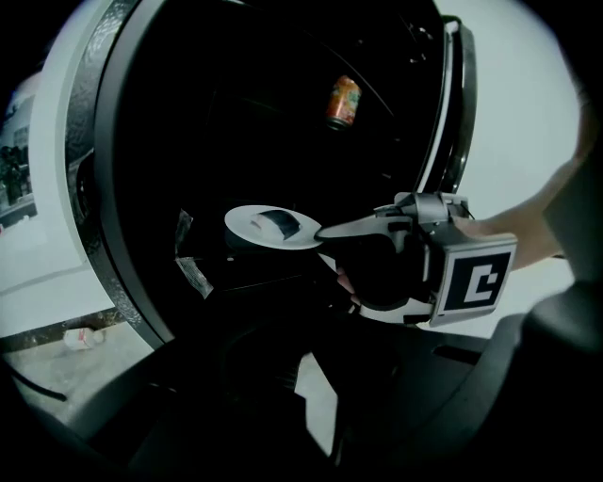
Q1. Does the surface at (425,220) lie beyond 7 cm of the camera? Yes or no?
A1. Yes

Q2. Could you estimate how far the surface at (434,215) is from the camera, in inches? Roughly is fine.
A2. 3 in

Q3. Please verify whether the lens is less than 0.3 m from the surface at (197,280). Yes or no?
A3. Yes

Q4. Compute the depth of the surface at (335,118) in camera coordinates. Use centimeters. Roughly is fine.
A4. 21 cm

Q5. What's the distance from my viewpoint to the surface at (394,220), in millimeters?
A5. 120 mm

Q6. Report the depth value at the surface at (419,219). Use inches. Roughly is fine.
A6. 4 in

